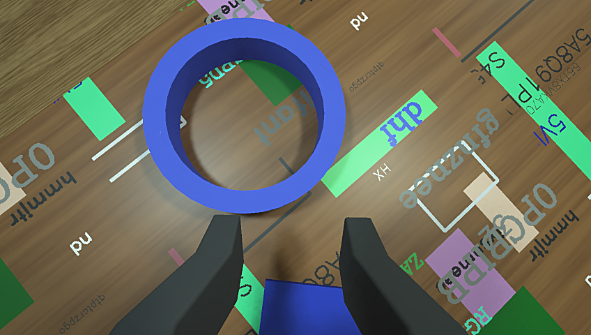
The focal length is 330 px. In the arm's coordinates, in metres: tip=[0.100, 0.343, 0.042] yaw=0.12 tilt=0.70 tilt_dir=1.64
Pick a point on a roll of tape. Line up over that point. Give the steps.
Roll of tape: at (219, 52)
Going straight down, the gripper lands at: (286, 230)
Offset right in the picture ≈ -0.037 m
Offset up in the picture ≈ 0.092 m
Picture right, in the arm's axes = (cos(yaw), sin(yaw)) = (cos(0.12), sin(0.12)) = (0.993, 0.120)
Picture up, in the arm's axes = (-sin(yaw), cos(yaw)) = (-0.120, 0.993)
Move = offset right × picture right + offset up × picture up = -0.037 × (0.993, 0.120) + 0.092 × (-0.120, 0.993) = (-0.048, 0.087) m
Goal = tip + move = (0.100, 0.343) + (-0.048, 0.087) = (0.052, 0.430) m
Length of the move = √((-0.048)² + 0.087²) = 0.099 m
Lined up before moving (within 0.02 m)? 0.099 ≥ 0.02, so no
